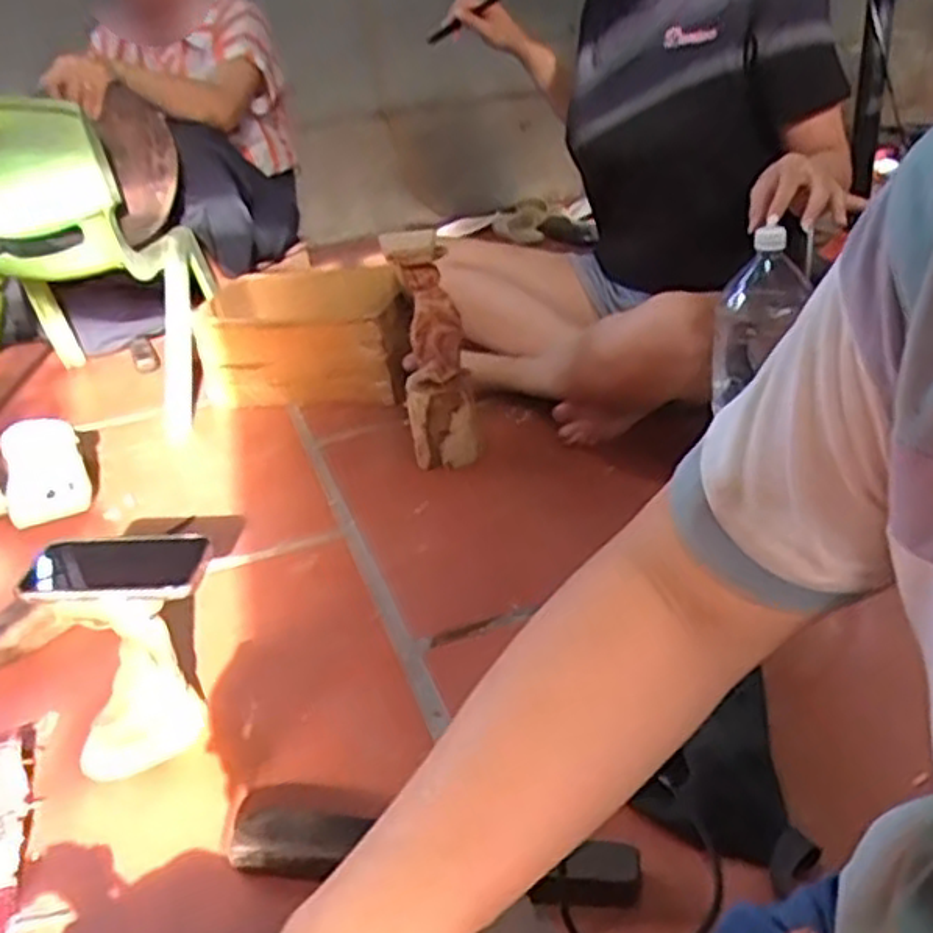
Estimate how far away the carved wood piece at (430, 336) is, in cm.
116.3
